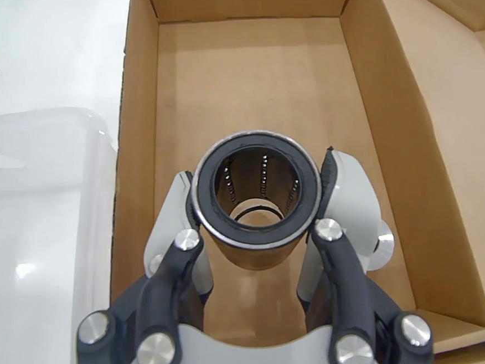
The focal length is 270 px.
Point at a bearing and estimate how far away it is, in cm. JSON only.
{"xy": [256, 235], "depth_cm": 9.9}
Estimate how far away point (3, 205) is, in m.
0.21
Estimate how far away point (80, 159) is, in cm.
18.1
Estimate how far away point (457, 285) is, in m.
0.17
